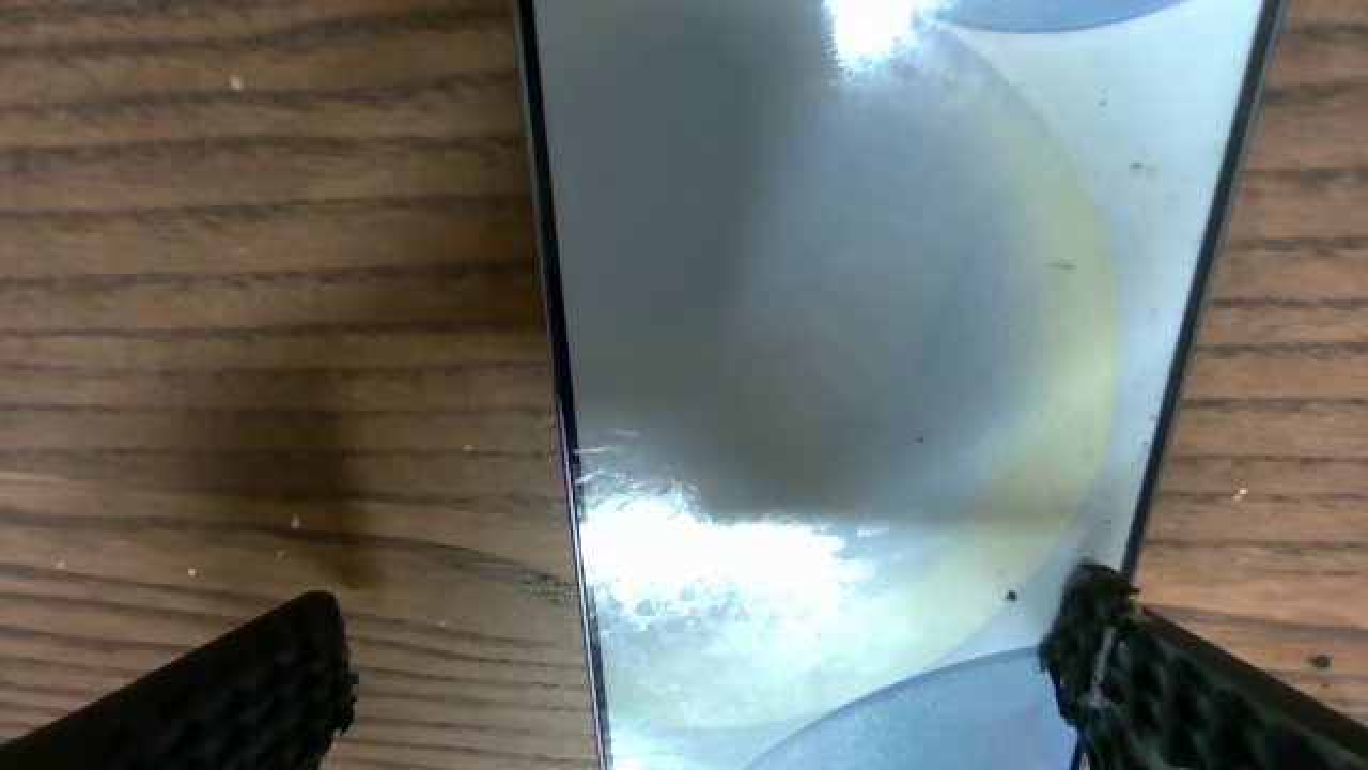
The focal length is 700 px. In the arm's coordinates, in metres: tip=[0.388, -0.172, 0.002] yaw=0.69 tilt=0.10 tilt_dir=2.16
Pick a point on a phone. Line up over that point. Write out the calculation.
Phone: pixel (885, 195)
Going straight down, the gripper lands at: (679, 588)
Error right in the picture ≈ 0.025 m
Error up in the picture ≈ 0.057 m
Picture right, in the arm's axes = (cos(yaw), sin(yaw)) = (cos(0.69), sin(0.69)) = (0.771, 0.637)
Picture up, in the arm's axes = (-sin(yaw), cos(yaw)) = (-0.637, 0.771)
Move = error right · picture right + error up · picture up = 0.025 · (0.771, 0.637) + 0.057 · (-0.637, 0.771) = (-0.017, 0.060) m
New position = tip + move = (0.388, -0.172) + (-0.017, 0.060) = (0.371, -0.112) m
Length of the move = √((-0.017)² + 0.060²) = 0.062 m
Already lined up (within 0.02 m)? 0.062 ≥ 0.02, so no
